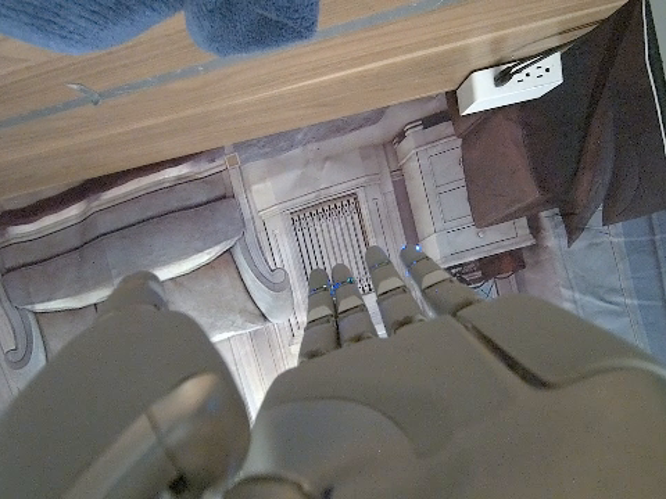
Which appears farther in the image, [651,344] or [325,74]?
[651,344]

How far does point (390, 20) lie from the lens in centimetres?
34.9

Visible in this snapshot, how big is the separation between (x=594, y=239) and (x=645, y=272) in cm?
12.9

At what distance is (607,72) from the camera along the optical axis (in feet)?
2.112

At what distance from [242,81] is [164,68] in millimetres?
94

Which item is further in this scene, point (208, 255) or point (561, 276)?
point (561, 276)

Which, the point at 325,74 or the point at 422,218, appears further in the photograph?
the point at 422,218

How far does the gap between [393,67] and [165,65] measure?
0.307m

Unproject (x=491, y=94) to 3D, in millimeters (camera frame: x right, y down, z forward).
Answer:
(273, -246, 563)

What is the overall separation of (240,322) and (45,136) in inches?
16.80

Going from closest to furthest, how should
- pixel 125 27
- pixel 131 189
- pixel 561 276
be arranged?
pixel 125 27 < pixel 131 189 < pixel 561 276

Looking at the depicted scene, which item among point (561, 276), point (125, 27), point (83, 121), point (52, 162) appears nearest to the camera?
point (125, 27)

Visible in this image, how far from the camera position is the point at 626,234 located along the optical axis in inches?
27.59

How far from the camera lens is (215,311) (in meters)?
0.644

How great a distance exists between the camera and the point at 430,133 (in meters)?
0.634

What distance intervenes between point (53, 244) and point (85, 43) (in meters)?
0.632

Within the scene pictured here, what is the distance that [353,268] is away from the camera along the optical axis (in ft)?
2.074

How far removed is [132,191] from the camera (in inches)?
24.89

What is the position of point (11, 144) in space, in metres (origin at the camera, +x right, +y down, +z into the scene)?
(-0.445, -0.133, 0.402)

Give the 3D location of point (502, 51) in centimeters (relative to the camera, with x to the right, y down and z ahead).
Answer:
(26.2, -28.2, 50.7)

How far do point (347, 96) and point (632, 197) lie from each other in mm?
627

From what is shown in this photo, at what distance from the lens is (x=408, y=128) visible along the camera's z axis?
632 mm

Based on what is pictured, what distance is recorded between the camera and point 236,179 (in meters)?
0.626
